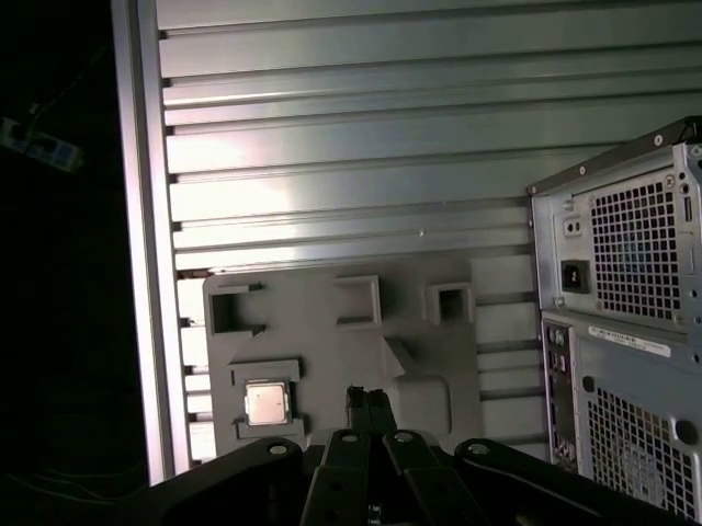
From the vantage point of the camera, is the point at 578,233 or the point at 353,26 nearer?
the point at 578,233

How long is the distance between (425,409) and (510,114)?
0.858ft

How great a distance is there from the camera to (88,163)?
1195 mm

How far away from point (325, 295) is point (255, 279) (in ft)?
0.193

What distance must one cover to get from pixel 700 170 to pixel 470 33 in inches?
9.11

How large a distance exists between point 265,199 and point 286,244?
4.1 centimetres

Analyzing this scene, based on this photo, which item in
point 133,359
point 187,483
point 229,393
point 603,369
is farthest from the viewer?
point 133,359

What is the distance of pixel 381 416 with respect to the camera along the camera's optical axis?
14.0cm

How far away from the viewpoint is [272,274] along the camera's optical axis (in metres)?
0.354

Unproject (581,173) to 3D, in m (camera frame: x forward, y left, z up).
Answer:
(0.270, -0.146, 0.061)

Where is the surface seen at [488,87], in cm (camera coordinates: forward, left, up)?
(35.6, -11.5, 15.2)

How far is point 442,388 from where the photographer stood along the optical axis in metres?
0.214

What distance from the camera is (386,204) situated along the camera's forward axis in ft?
1.174

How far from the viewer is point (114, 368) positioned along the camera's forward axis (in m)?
1.208

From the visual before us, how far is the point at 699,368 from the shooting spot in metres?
0.192

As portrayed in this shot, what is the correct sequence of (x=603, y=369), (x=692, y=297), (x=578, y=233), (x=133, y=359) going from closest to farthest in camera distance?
(x=692, y=297)
(x=603, y=369)
(x=578, y=233)
(x=133, y=359)

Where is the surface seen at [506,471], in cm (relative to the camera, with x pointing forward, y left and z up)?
(9.9, -3.6, -4.6)

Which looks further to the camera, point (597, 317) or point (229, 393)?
point (229, 393)

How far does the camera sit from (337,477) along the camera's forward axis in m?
0.092

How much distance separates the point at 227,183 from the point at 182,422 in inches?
7.96

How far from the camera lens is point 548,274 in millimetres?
346

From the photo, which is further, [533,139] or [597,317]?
[533,139]

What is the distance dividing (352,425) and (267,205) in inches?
10.06
